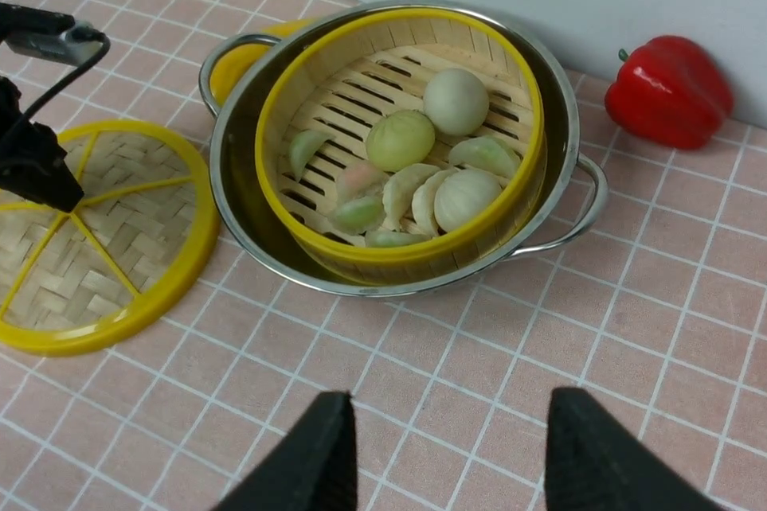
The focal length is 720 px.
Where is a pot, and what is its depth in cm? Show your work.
Position in the image: (265, 239)
Edges: (213, 193), (575, 103)
Apparent span = √((575 - 213)² + (193 - 103)²) = 373 px
Actual span ≈ 27.5 cm
Depth = focal length × actual span / apparent span = 720 × 27.5 / 373 = 53.1 cm
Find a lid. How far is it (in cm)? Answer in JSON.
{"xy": [70, 278], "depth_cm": 57.2}
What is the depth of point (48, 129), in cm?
53.9
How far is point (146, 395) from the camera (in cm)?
54.0
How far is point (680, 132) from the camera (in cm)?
56.4
